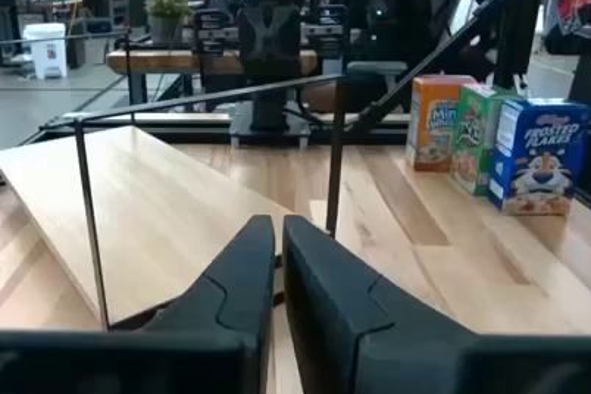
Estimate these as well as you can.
true length of the blue cereal box at <544, 124>: 0.128 meters
sensor-to-orange box at <435, 90> distance: 0.620 meters
true distance the orange box at <435, 90> to the green cereal box at <481, 99>: 0.069 meters
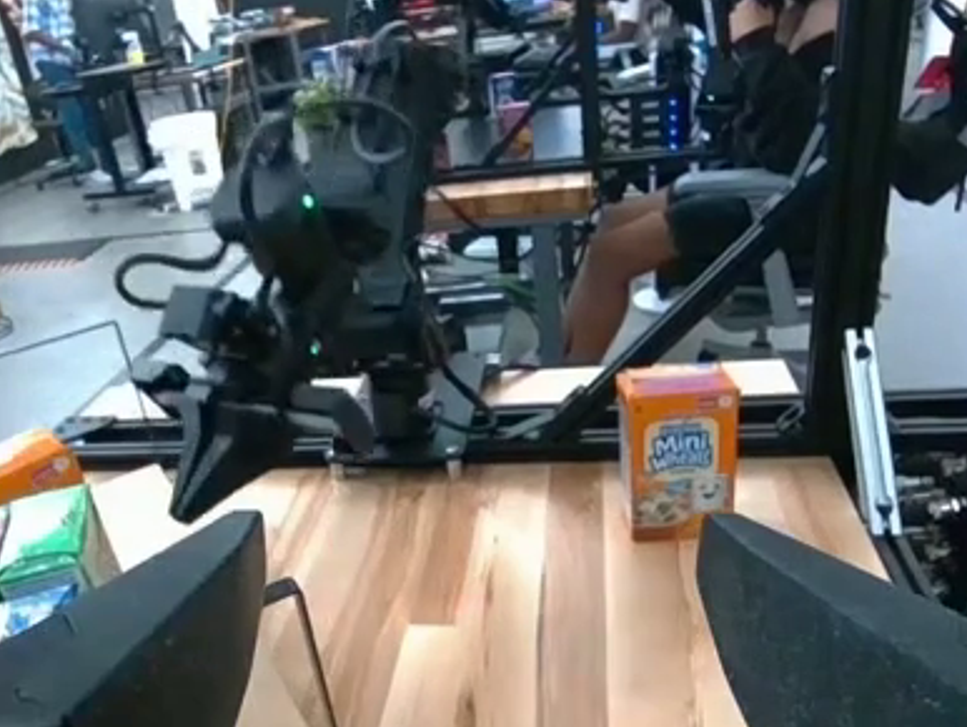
sensor-to-orange box at <677, 399> distance: 0.551 meters
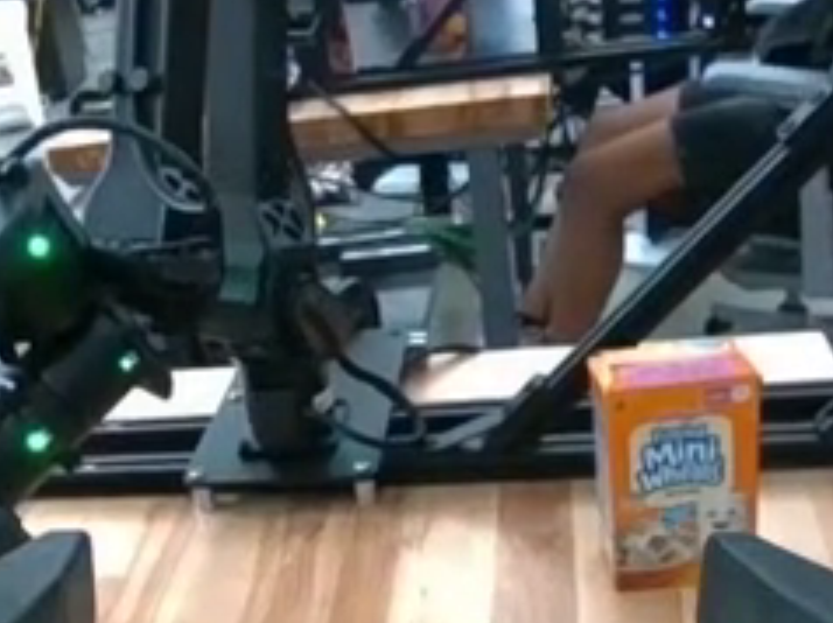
sensor-to-orange box at <670, 386> distance: 0.551 meters
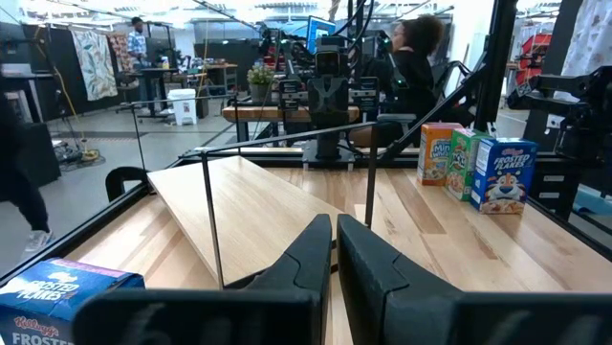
sensor-to-blue cereal box at <507, 154> distance: 0.499 meters
